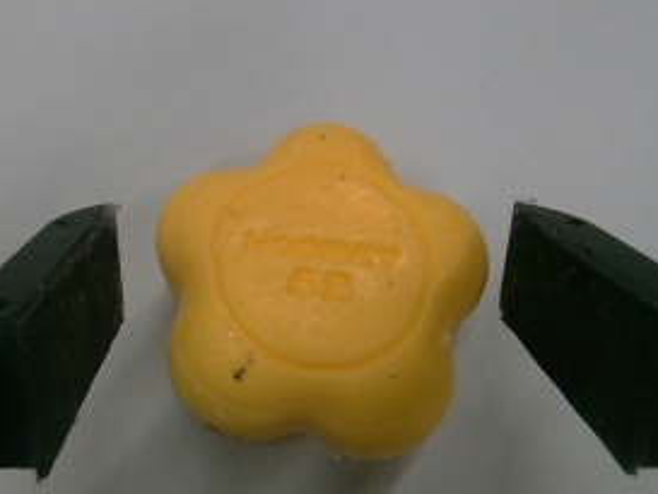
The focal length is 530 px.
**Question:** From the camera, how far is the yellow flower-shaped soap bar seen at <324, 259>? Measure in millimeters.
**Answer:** Depth: 93 mm.

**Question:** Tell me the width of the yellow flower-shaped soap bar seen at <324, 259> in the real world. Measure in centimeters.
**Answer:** Maybe 5.8 cm.

